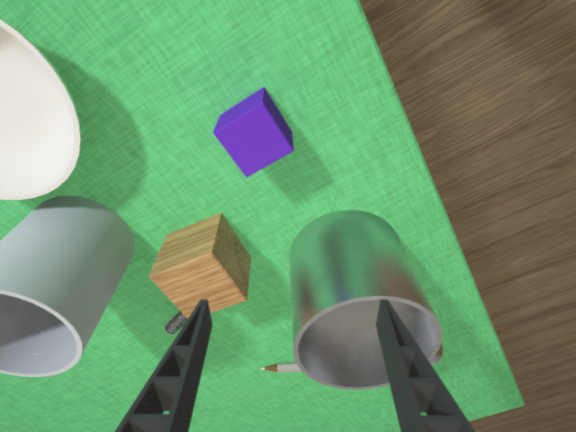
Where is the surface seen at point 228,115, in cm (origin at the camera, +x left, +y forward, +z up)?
(3.5, 20.7, 5.9)

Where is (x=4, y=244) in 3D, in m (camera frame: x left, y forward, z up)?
(0.167, 0.208, -0.017)

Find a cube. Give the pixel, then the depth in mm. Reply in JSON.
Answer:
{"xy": [254, 132], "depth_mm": 196}

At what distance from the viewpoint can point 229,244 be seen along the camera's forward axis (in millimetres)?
254

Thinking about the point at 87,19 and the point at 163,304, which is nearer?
the point at 87,19

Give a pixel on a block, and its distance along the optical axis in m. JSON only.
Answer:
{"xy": [202, 266], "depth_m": 0.229}

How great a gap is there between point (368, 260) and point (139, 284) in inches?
7.80

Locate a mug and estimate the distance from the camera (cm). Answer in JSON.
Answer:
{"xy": [344, 275], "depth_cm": 20.9}

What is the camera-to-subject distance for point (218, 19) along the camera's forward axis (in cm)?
19.4

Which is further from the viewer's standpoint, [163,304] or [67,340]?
[163,304]

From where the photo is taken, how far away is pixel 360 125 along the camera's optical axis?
0.229 m

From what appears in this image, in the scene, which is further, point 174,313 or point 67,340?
point 174,313

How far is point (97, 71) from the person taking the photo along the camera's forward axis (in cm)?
20.7

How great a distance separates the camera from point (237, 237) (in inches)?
10.78

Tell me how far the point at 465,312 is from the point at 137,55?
1.115 ft

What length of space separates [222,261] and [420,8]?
976 mm

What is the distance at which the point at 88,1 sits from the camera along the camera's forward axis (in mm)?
188

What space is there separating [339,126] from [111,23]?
144mm

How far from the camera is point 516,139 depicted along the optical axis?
1129 millimetres

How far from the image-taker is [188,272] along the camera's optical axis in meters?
0.231
